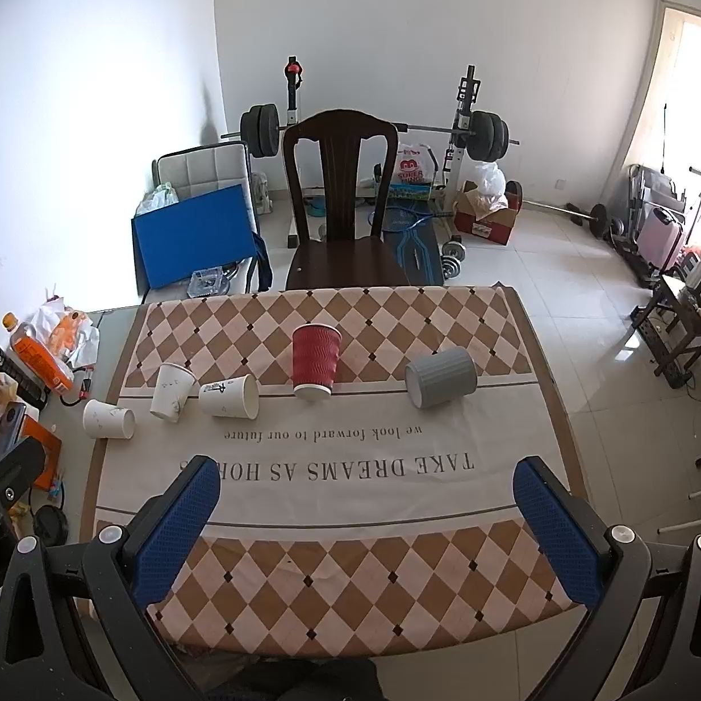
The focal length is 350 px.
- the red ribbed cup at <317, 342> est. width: 0.074 m.
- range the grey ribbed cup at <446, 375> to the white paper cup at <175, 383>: 0.460 m.
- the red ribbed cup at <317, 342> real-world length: 0.127 m.
